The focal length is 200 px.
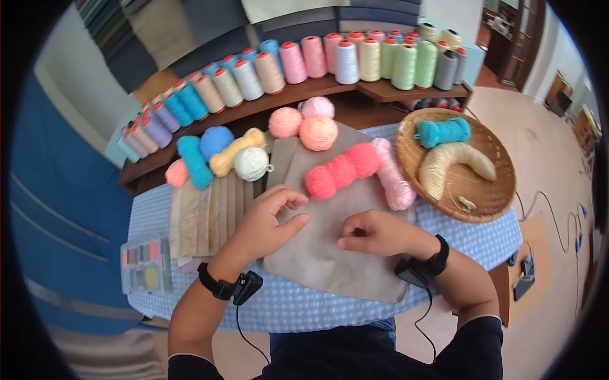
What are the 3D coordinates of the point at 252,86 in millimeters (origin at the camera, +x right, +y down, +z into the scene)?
(-140, -245, 422)

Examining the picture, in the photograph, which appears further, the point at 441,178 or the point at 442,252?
the point at 441,178

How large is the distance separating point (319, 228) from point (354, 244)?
0.282 ft

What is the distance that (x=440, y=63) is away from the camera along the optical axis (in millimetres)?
314

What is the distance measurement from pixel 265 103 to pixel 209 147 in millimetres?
177

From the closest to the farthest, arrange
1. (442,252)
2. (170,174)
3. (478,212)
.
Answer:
1. (442,252)
2. (478,212)
3. (170,174)

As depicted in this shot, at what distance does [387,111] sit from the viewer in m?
0.498

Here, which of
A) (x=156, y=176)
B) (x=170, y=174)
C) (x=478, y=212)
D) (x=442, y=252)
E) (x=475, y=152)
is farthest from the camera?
(x=156, y=176)

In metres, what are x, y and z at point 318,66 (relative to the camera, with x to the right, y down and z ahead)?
(0.022, -0.298, 0.423)

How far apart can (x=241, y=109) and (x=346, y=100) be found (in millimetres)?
295

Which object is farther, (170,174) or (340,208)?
(170,174)

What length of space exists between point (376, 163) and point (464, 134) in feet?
0.862

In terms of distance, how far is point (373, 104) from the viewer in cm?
48.5

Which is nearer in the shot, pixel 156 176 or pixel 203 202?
pixel 203 202

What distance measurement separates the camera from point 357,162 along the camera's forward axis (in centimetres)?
33.5

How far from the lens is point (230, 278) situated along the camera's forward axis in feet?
0.800

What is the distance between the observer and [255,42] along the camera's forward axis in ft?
1.279

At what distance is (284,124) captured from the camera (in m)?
0.424

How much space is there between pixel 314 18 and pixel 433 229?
543mm

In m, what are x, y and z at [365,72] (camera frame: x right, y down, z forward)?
(0.132, -0.268, 0.394)

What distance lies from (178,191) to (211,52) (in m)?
0.383

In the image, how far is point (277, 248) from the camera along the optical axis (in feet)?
0.867

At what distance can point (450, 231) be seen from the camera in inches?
12.56
